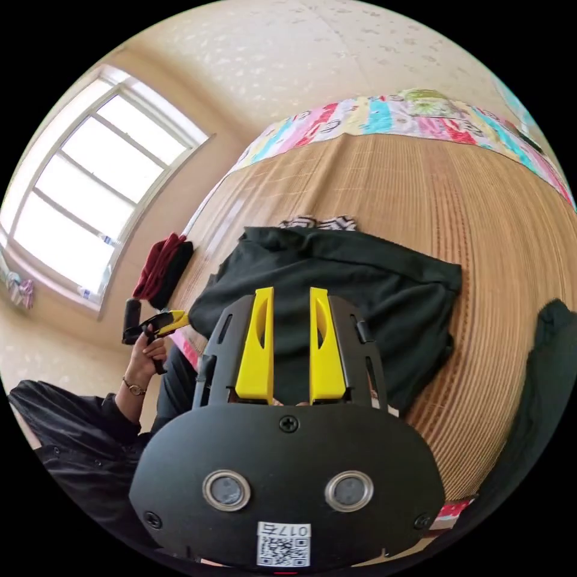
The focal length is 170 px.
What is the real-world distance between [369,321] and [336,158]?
481 millimetres

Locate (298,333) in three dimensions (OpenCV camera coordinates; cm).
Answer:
(1.4, 5.8, 25.5)

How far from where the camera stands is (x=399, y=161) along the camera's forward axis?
0.948 feet

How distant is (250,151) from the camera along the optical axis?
2.814ft

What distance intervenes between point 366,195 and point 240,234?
366 millimetres

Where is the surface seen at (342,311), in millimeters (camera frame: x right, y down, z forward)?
(31, 9, 95)

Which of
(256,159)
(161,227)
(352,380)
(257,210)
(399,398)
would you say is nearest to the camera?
(352,380)

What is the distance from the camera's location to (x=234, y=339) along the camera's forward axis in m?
0.08

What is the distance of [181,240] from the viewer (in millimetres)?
596

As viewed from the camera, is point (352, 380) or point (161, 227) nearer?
point (352, 380)

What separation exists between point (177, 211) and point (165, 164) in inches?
20.63

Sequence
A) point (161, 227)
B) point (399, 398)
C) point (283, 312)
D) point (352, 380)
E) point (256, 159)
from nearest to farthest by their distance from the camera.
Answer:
point (352, 380)
point (399, 398)
point (283, 312)
point (256, 159)
point (161, 227)

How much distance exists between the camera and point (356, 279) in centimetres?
24.4

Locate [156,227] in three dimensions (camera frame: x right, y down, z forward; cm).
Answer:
(-103.4, -52.7, 101.3)

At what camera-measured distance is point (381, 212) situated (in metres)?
0.27

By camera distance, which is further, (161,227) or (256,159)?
(161,227)

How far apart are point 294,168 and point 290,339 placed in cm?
54.9

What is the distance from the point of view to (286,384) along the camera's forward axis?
23.6 centimetres

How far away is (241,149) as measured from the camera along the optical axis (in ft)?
4.08

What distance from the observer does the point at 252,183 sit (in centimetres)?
60.3

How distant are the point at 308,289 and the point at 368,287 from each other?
0.10 metres

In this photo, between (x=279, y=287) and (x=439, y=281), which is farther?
(x=279, y=287)

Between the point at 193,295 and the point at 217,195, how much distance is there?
1.965ft
